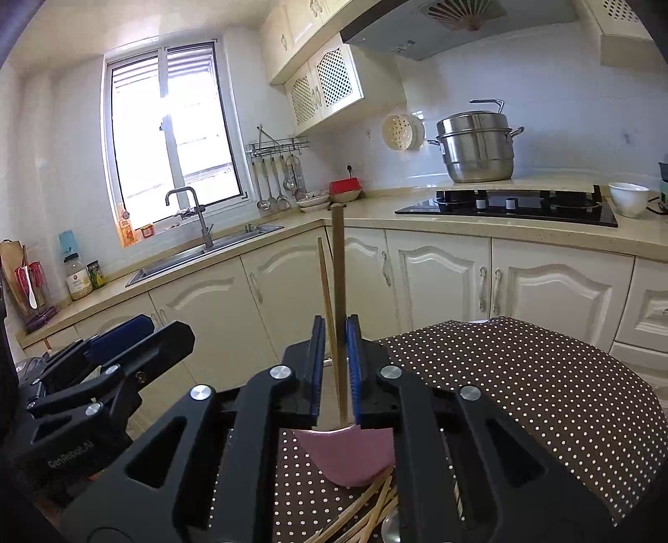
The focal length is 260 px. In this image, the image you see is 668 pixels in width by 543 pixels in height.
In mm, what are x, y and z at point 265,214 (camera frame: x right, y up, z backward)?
(-447, 304, -1591)

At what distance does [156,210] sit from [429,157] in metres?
1.564

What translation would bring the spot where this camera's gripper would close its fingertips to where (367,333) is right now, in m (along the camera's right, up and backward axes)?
(0.157, -0.309, -1.102)

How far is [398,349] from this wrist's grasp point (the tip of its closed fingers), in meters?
0.263

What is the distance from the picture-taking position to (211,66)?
1.286m

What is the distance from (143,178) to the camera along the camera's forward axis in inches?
46.55

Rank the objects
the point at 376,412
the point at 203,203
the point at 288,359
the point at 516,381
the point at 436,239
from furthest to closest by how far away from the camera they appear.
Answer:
the point at 203,203 > the point at 436,239 > the point at 516,381 > the point at 288,359 > the point at 376,412

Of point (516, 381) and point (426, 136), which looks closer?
point (516, 381)

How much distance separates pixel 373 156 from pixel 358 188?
0.815ft

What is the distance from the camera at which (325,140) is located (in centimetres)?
171.0

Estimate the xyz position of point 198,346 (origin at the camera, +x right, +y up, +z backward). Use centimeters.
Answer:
(-57.3, -35.4, -93.6)

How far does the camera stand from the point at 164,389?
857mm

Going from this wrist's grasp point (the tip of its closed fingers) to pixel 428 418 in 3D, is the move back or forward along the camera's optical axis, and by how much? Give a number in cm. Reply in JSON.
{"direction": "back", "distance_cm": 7.3}

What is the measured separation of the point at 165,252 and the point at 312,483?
4.728ft

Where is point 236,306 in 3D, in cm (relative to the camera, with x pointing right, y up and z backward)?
(-41.6, -18.4, -102.1)

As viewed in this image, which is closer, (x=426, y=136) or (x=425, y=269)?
(x=425, y=269)

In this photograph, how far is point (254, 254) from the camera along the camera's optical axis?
104.4 centimetres

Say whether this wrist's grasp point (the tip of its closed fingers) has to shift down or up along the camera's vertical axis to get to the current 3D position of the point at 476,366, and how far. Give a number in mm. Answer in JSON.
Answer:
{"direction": "down", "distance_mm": 98}

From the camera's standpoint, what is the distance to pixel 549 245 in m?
0.427

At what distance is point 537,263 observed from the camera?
1.519ft

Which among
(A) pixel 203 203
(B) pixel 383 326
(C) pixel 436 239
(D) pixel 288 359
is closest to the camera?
(D) pixel 288 359

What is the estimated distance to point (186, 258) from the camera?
101.0cm

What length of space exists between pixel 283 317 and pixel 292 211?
2.532 ft

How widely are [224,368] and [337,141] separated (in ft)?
5.045

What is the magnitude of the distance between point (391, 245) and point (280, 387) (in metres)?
0.845

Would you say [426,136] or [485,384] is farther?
[426,136]

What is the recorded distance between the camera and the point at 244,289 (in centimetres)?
103.5
